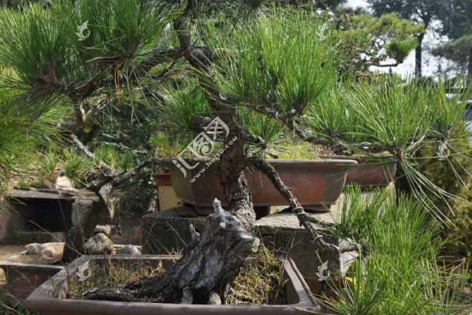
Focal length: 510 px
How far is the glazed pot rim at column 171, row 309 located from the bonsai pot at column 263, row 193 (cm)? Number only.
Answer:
75.7
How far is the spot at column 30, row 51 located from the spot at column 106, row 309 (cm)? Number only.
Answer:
59.2
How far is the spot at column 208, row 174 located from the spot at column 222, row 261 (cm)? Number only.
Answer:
52.0
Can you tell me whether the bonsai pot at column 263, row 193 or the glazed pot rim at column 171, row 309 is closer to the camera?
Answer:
glazed pot rim
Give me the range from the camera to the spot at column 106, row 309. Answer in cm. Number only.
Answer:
97.0
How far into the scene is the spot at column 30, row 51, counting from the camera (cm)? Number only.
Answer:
114.3
